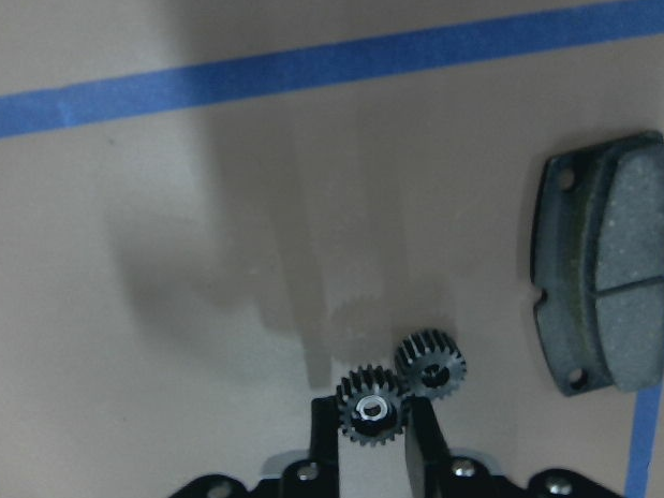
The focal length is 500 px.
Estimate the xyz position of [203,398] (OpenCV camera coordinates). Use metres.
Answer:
(-0.043, 0.050, 0.165)

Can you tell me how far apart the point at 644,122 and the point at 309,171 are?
10.0cm

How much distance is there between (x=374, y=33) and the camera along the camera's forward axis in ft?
0.421

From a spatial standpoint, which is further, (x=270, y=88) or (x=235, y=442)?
(x=235, y=442)

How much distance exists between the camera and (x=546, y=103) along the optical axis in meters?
0.141

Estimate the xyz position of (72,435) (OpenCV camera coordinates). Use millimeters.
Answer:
(-86, 62, 165)

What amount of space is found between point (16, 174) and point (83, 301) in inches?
1.56

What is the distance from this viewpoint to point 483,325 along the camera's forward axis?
167 mm

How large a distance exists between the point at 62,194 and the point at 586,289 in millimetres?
157

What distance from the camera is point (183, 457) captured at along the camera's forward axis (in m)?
0.174

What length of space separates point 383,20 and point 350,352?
100 millimetres

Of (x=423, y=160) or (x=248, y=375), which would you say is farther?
(x=248, y=375)

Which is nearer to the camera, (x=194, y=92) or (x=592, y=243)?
(x=194, y=92)

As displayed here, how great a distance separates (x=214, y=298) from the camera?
152 mm

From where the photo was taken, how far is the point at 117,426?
16.5cm

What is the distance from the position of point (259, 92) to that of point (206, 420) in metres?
0.109

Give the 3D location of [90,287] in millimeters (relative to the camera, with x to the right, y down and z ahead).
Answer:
(-71, 11, 146)

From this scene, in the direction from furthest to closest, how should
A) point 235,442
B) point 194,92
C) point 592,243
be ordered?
point 235,442 > point 592,243 > point 194,92

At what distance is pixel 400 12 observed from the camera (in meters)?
0.127

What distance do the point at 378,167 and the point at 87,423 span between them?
125mm

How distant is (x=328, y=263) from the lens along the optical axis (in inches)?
5.97

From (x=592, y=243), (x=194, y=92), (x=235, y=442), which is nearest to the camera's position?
(x=194, y=92)

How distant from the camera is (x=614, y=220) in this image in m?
0.146
